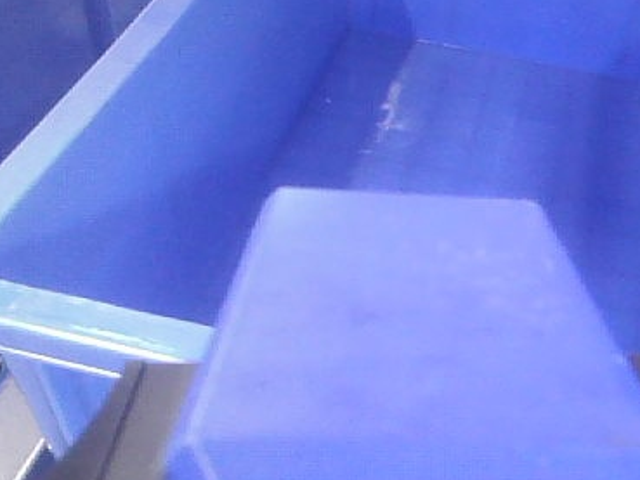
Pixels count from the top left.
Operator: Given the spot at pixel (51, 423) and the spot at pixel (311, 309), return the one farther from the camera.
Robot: the spot at pixel (51, 423)
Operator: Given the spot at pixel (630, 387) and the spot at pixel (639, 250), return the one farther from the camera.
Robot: the spot at pixel (639, 250)
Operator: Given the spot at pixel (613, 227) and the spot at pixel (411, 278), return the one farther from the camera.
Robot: the spot at pixel (613, 227)
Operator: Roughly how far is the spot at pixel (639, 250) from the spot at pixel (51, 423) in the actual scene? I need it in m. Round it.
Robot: 0.35 m
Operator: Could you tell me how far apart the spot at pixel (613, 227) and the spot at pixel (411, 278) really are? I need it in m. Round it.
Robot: 0.48 m
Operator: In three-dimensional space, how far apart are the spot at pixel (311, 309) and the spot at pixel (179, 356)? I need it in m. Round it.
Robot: 0.19 m
